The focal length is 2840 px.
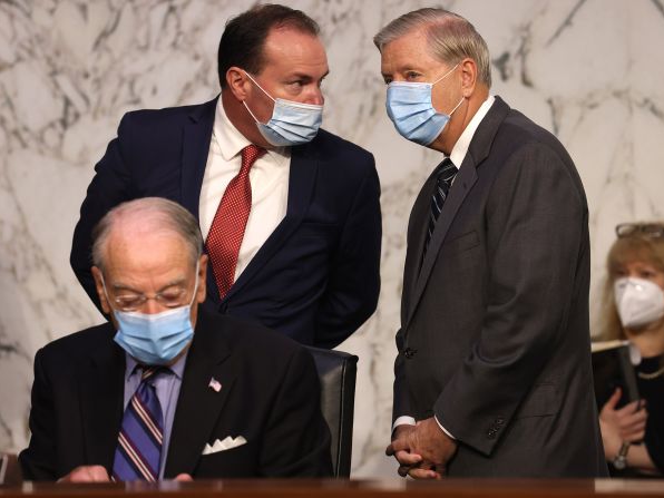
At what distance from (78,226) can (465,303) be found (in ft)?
5.85

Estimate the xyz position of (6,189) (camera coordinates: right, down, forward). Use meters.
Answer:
(-1.16, -0.21, 10.09)

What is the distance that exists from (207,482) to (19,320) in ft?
18.7

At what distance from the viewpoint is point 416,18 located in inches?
262

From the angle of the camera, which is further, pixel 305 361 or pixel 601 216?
pixel 601 216

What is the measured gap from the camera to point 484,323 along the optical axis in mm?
6250

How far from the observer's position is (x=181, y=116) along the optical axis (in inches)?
306

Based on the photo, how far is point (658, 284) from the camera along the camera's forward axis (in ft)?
30.4

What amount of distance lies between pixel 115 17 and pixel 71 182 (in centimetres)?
61

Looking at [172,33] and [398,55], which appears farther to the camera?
[172,33]

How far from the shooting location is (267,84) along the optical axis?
754 cm

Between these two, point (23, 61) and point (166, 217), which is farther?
point (23, 61)

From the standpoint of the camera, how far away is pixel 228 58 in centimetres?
776

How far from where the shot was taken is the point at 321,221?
296 inches

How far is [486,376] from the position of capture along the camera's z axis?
20.1 feet

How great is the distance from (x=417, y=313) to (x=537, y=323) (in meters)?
0.48

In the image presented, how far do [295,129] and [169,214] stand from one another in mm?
1201

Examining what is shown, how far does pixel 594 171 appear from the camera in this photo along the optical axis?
32.8 feet

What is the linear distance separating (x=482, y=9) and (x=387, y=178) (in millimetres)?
685

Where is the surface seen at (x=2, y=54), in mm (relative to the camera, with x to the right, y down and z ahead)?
(-1163, -689, 10060)

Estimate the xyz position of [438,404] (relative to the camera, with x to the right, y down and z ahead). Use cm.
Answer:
(23, 34, 625)
